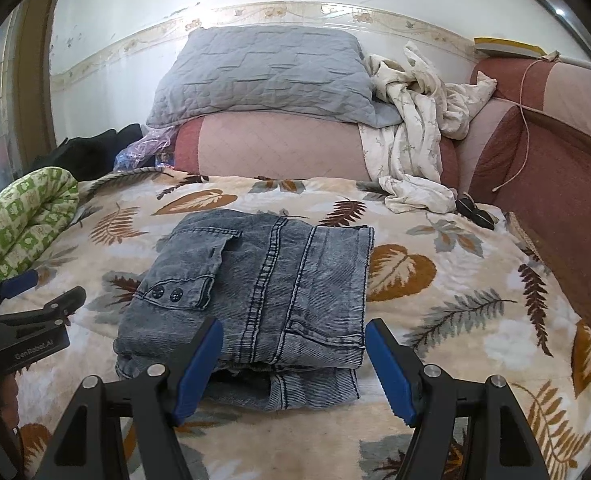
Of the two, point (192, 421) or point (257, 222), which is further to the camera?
point (257, 222)

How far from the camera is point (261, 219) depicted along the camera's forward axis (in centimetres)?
30.0

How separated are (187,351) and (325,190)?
508 mm

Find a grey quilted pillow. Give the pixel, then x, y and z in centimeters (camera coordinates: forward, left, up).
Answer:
(263, 76), at (49.7, 7.3, 39.5)

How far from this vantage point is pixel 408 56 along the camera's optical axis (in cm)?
49.2

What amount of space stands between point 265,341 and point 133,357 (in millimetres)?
118

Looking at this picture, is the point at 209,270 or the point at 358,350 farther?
the point at 209,270

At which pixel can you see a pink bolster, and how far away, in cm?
(280, 146), 57.4 cm

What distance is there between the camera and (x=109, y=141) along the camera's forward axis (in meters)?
0.631

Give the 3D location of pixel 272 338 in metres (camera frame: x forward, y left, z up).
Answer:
(0.171, 0.017, -0.072)

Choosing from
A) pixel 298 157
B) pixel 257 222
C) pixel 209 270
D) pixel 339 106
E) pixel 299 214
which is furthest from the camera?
pixel 298 157

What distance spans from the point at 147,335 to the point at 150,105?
0.977 metres

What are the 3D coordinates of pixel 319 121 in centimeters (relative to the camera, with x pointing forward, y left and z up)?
(56.2, -6.0, 29.5)

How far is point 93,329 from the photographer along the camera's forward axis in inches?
8.18

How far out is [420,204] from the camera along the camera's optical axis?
0.486 meters

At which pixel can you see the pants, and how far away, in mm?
[255, 289], 218 mm

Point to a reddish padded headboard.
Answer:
[537, 152]

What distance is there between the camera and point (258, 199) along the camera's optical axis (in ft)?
1.657

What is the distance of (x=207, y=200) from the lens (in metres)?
0.498

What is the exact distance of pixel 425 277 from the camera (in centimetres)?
31.7

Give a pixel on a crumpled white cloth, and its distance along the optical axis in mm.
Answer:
(412,132), 508 mm

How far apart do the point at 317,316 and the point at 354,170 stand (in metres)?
0.464
